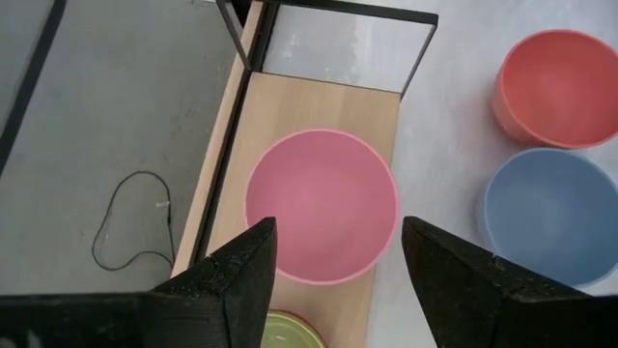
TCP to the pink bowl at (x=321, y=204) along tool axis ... 0.238 m
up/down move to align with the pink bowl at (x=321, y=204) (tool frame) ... 0.100 m down
